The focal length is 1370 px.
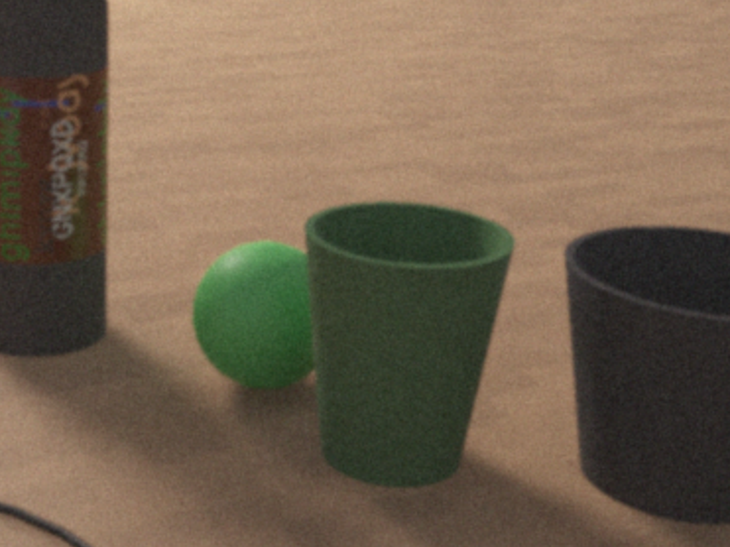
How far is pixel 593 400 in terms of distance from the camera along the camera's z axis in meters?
0.464

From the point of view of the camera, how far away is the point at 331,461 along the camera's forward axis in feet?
1.558

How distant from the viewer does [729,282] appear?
1.659 feet

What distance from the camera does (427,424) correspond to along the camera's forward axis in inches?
17.98

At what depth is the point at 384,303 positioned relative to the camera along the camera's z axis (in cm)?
43.5

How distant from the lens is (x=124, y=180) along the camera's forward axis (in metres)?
0.784

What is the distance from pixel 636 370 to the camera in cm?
44.3

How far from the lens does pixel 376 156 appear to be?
868 mm
